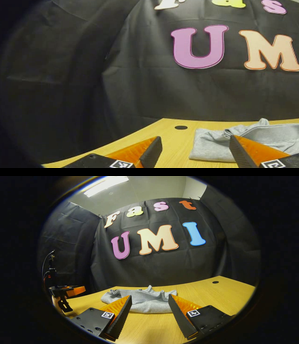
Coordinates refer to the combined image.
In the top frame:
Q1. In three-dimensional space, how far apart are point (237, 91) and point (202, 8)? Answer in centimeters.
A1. 64.3

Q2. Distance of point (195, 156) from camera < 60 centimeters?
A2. Yes

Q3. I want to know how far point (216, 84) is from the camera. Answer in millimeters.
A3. 633

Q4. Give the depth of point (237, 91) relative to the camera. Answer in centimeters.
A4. 57.5

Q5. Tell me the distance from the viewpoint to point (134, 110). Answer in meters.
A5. 0.788

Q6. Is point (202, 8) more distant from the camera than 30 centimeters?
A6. Yes

